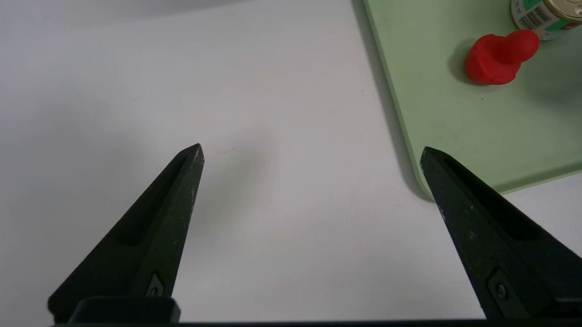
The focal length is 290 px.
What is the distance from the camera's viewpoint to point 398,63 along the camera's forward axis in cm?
26.5

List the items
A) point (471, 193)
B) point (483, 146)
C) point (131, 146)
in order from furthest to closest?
point (483, 146) > point (131, 146) > point (471, 193)

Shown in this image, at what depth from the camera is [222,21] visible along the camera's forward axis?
0.845 feet

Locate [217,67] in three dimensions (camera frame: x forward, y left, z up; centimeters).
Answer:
(25.2, 6.3, 8.5)

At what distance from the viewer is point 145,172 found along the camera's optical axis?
238 millimetres

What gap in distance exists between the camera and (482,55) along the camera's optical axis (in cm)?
25.0

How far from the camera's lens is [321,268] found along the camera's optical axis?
0.787 ft

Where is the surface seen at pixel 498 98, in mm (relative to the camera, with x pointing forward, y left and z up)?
(269, -192, 62)

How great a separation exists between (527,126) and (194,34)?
0.313 metres

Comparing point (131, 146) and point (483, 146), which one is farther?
point (483, 146)

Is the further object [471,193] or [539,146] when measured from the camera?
[539,146]

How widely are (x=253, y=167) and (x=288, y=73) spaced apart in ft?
0.290

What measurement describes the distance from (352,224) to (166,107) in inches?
7.24

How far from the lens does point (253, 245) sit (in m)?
0.238

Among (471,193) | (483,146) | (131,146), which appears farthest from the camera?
(483,146)

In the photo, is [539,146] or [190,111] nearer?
[190,111]

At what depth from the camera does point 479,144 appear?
0.262 m

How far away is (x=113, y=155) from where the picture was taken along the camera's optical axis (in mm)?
237

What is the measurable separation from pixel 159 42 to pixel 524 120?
33.5 cm

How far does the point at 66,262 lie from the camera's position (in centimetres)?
22.5

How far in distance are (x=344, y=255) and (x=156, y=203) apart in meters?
0.189

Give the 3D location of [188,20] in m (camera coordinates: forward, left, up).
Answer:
(0.255, 0.090, 0.128)

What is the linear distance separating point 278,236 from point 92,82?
0.657ft
